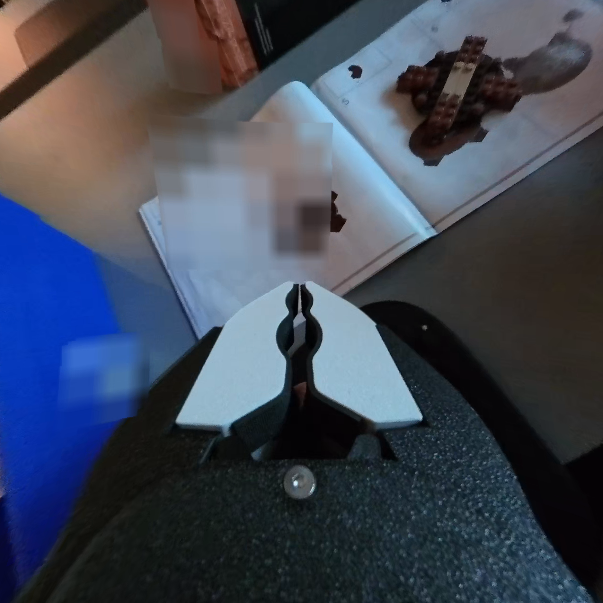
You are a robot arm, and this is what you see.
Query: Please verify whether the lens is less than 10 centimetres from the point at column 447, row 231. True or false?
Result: False.
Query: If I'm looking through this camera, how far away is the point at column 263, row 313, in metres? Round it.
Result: I'd estimate 0.10 metres.
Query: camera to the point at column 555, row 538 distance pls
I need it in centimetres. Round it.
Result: Close to 13 centimetres.
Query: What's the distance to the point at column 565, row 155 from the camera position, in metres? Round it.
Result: Somewhere near 0.18 metres.
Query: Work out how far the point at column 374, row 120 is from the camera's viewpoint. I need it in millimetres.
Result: 214 millimetres from the camera.
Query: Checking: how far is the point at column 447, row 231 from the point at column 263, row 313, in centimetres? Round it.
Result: approx 16 centimetres
